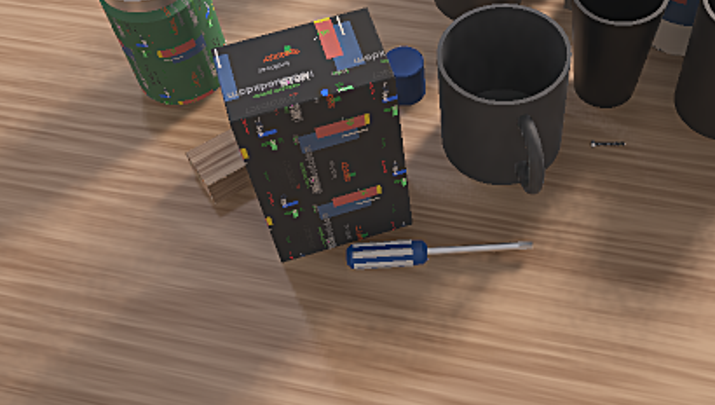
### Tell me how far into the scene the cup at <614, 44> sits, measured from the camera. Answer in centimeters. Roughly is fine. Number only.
62

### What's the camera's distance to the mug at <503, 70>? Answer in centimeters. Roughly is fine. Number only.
69

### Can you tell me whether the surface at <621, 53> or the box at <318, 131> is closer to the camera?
box at <318, 131>

